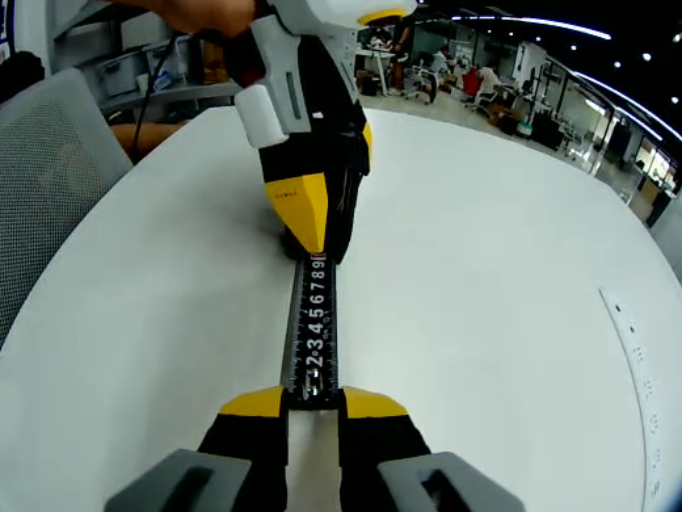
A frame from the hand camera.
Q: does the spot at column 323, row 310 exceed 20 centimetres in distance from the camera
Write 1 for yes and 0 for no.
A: 0
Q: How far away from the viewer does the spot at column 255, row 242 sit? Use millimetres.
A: 204 millimetres
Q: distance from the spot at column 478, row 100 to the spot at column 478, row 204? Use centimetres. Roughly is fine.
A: 504 centimetres
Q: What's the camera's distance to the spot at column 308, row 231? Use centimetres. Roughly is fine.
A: 15 centimetres
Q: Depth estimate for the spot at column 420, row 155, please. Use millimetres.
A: 355 millimetres
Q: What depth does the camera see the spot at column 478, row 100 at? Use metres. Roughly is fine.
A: 3.90 metres
